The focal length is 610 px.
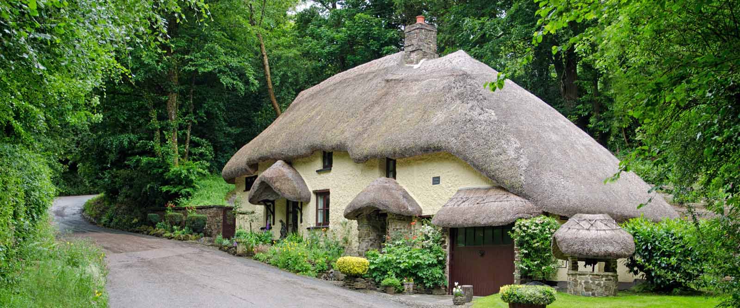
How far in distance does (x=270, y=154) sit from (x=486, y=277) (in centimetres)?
1011

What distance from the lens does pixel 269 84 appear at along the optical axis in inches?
1278

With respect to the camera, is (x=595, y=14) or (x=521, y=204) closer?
(x=595, y=14)

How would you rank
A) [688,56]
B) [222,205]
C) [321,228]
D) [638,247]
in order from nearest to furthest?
[688,56] → [638,247] → [321,228] → [222,205]

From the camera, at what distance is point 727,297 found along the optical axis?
807cm

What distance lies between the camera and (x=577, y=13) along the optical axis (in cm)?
704

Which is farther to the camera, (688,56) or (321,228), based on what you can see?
(321,228)

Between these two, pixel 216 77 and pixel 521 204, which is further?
pixel 216 77

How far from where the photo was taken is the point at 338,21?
36.9m

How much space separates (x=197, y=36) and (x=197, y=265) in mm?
14446

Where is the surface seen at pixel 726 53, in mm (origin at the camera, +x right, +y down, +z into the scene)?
(3637, -1028, 6242)

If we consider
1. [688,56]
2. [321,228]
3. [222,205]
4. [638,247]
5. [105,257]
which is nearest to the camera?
[688,56]

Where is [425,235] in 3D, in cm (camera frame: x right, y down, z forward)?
(157, 231, 1734)

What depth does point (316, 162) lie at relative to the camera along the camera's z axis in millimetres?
22031

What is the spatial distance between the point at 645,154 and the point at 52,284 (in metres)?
9.82

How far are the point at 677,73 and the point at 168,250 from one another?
17598 millimetres

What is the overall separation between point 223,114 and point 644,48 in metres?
28.2

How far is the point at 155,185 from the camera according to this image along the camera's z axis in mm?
28031

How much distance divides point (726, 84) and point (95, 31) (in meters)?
8.22

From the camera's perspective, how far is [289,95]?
3388 centimetres

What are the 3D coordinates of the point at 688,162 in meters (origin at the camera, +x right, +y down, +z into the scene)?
(3.81, 0.10, 7.32)

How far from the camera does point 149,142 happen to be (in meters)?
27.4

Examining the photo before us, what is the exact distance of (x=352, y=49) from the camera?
1407 inches
